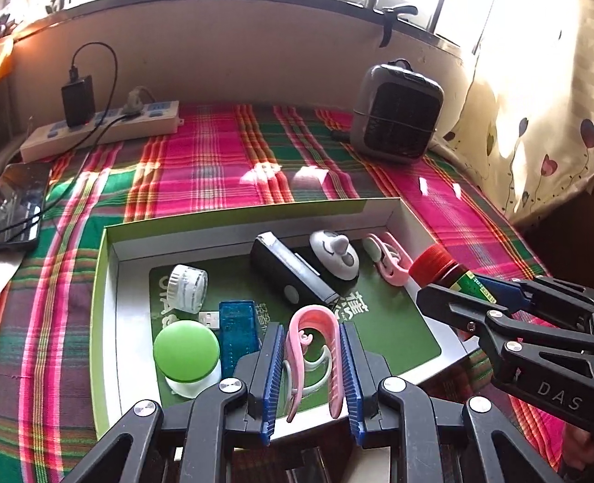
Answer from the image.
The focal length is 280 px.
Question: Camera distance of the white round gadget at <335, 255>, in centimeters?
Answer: 19.7 centimeters

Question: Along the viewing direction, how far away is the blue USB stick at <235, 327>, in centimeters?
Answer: 15.1 centimeters

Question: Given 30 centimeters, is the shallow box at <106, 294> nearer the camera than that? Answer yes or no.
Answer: Yes

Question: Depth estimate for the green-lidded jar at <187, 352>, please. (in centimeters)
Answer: 12.0 centimeters

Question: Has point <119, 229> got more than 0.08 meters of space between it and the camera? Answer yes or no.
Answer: Yes

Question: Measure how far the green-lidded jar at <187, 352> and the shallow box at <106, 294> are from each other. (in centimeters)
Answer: 7.4 centimeters

